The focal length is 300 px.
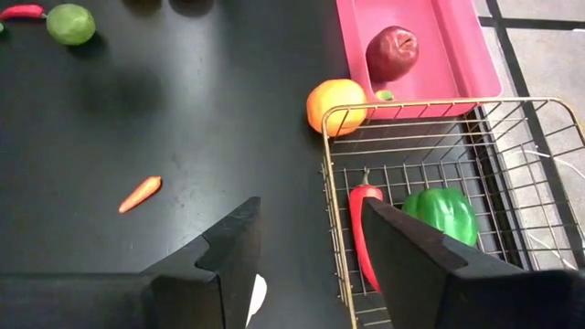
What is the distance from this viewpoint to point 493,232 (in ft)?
1.290

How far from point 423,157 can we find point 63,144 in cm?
46.7

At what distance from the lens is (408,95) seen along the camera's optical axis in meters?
0.445

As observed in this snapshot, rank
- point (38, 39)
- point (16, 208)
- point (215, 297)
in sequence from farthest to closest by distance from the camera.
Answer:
1. point (38, 39)
2. point (16, 208)
3. point (215, 297)

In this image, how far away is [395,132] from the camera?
425 millimetres

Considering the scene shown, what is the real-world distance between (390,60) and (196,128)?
26.5 cm

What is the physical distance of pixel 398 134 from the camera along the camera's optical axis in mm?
425

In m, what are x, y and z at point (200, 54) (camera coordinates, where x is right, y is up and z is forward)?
(-0.128, 0.153, 0.421)

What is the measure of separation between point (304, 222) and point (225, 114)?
0.176 m

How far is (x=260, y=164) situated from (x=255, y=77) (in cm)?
12.9

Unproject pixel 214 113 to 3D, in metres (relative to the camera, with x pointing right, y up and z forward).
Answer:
(-0.102, 0.065, 0.397)

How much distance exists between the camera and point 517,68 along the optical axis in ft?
5.155

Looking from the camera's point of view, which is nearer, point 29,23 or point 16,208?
point 16,208

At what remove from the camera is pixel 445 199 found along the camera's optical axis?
1.073 feet

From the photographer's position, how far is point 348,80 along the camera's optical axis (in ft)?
1.198

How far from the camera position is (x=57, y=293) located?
3.5 centimetres

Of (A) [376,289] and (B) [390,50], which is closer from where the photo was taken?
(A) [376,289]
